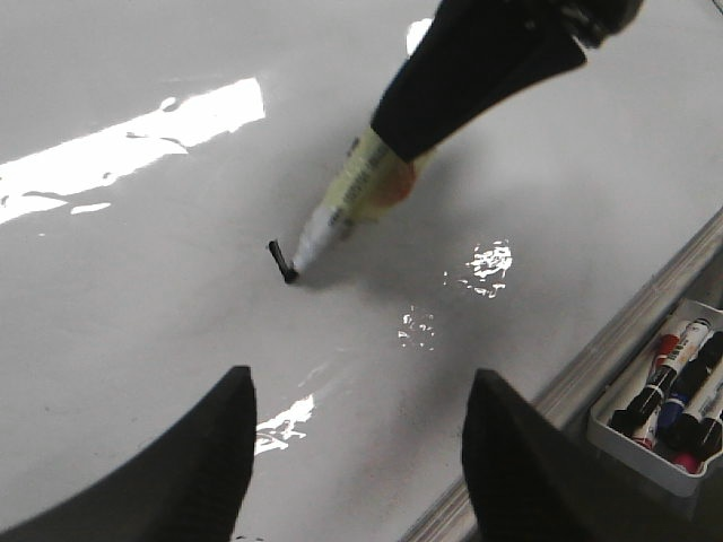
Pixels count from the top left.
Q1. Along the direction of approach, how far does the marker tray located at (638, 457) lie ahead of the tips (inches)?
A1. 9.6

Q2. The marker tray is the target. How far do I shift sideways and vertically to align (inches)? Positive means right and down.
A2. +8.4, +8.9

